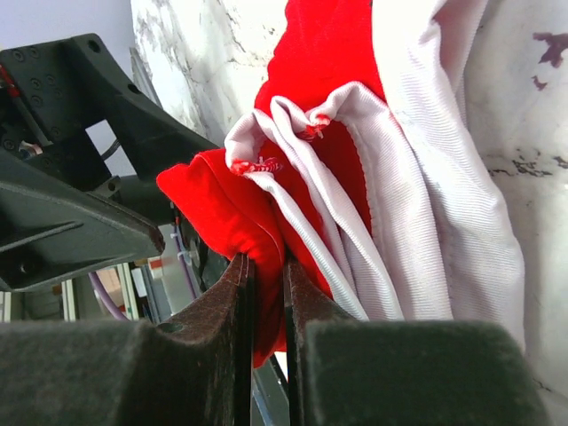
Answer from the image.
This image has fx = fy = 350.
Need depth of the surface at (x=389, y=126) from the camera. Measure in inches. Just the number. 3.2
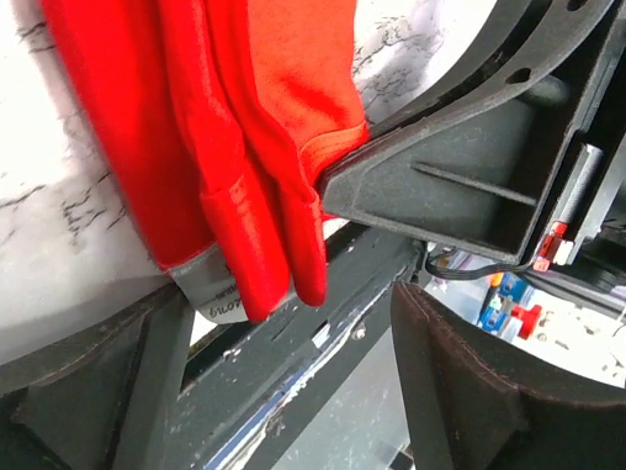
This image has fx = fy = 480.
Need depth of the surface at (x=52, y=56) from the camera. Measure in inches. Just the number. 3.6
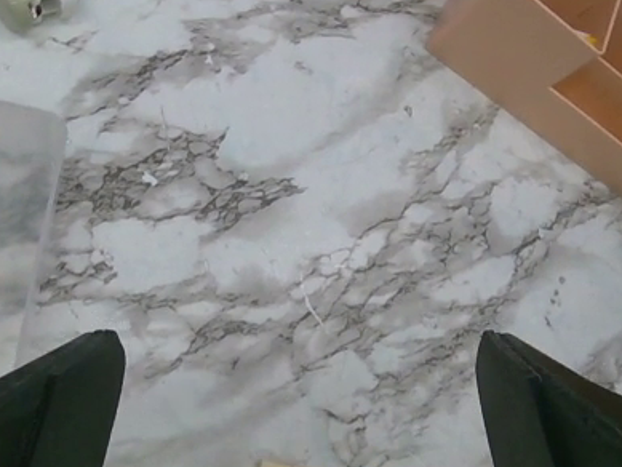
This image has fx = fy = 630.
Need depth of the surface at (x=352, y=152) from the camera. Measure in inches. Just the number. 16.2
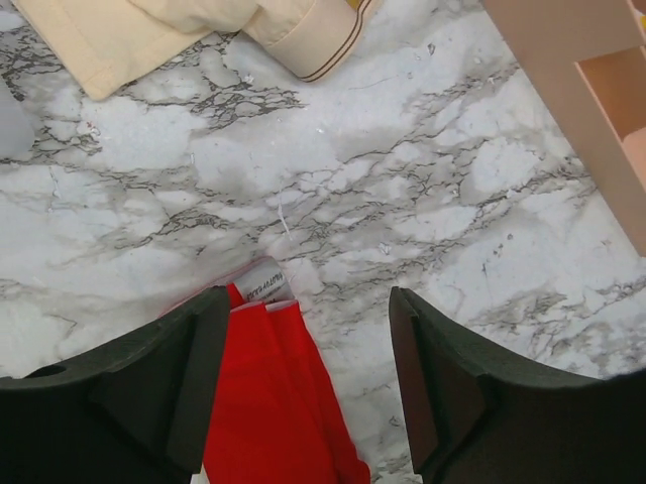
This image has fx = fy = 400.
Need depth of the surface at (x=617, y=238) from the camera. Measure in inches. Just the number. 15.2
